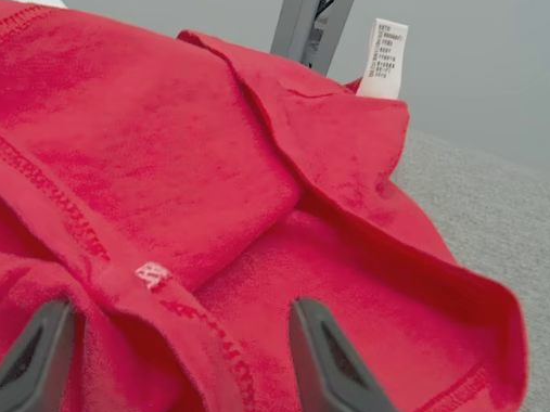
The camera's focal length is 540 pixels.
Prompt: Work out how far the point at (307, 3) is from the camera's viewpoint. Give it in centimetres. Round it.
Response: 57

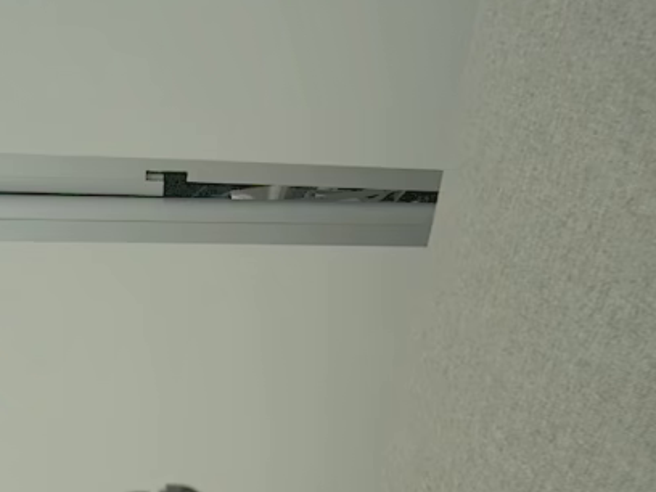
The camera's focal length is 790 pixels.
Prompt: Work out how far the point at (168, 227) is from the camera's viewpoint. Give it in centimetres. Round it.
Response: 69

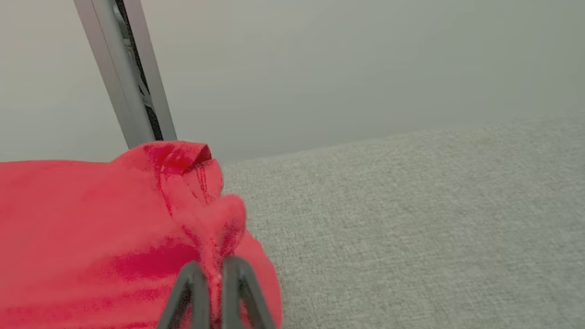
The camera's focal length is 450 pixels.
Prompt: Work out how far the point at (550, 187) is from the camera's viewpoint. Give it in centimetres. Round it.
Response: 25

